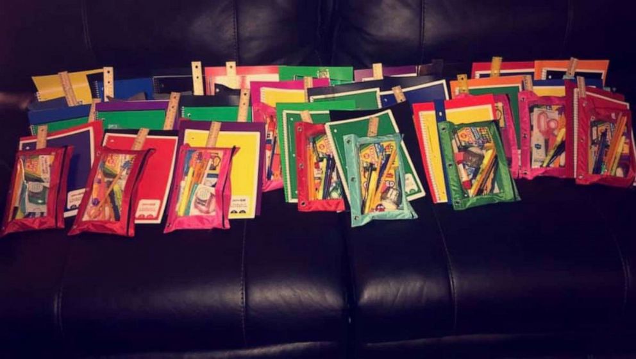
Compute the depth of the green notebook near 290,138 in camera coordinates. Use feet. 6.8 ft
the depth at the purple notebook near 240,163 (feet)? 6.7 ft
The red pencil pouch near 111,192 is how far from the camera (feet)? 6.4 ft
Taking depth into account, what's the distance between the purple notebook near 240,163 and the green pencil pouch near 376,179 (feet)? 1.2 ft
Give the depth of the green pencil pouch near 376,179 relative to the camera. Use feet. 6.5 ft
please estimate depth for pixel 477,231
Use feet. 6.2 ft
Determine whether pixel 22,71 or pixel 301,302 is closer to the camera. Pixel 301,302
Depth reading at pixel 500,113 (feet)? 7.0 ft
